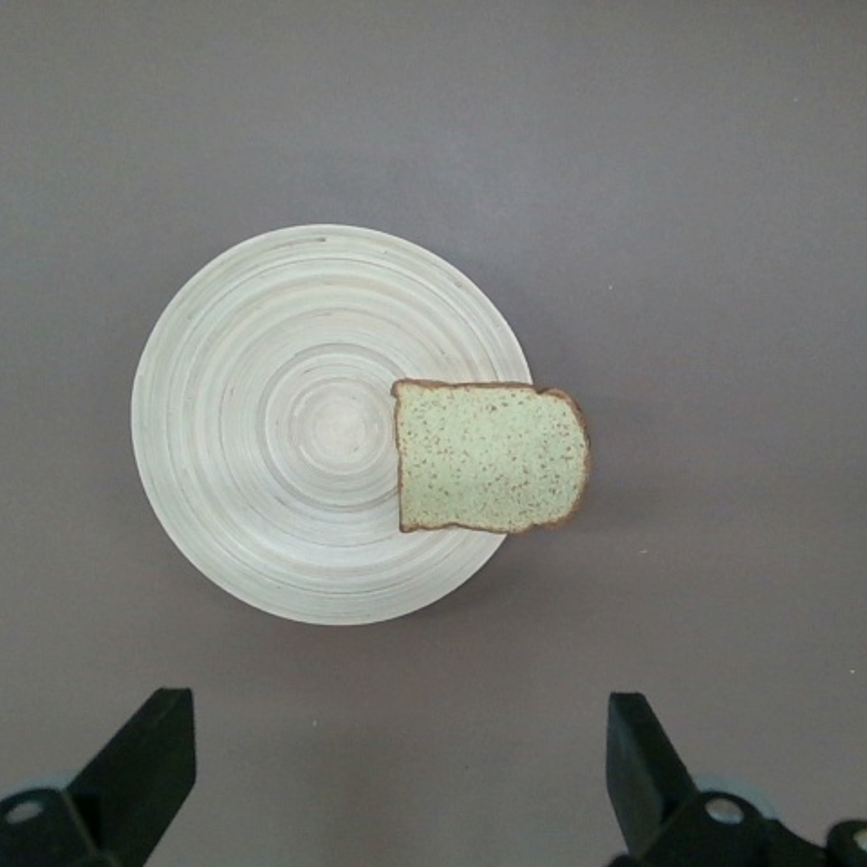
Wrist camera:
<question>From the camera's view, to reach the plate located at (271, 362), which way must the brown crust travel horizontally?
A) left
B) right</question>
<answer>A) left</answer>
<question>Horizontally, relative to the plate located at (271, 362), is the bread left or right in the picture?
A) right
B) left</question>
<answer>A) right</answer>
<question>up or down in the image to move the gripper toward the plate located at (271, 362)?
A) up
B) down</question>
<answer>A) up</answer>
<question>Does a forward translation of 0.8 m leave the gripper's fingertips short of the point level with the brown crust?
A) No
B) Yes</question>
<answer>A) No</answer>
